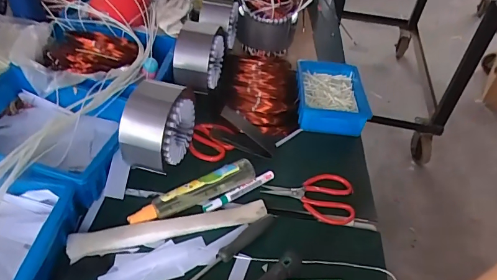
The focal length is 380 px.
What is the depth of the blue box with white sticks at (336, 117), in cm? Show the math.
Edge pixels: (334, 62), (334, 134)
Real span across the view ≈ 15.7 cm
Apparent span = 134 - 62 = 72 px
Depth = focal length × real span / apparent span = 380 × 15.7 / 72 = 82.9 cm
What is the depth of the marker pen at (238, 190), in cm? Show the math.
Edge pixels: (203, 210), (274, 174)
Real span across the view ≈ 13.6 cm
Apparent span = √((274 - 203)² + (210 - 174)²) = 80 px
Depth = focal length × real span / apparent span = 380 × 13.6 / 80 = 64.6 cm
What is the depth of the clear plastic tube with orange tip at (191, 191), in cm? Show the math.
Edge pixels: (127, 221), (253, 167)
Real span across the view ≈ 22.5 cm
Apparent span = √((253 - 127)² + (221 - 167)²) = 137 px
Depth = focal length × real span / apparent span = 380 × 22.5 / 137 = 62.4 cm
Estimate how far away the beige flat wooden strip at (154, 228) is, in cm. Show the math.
Edge pixels: (66, 249), (264, 205)
Real span across the view ≈ 31.3 cm
Apparent span = √((264 - 66)² + (249 - 205)²) = 203 px
Depth = focal length × real span / apparent span = 380 × 31.3 / 203 = 58.6 cm
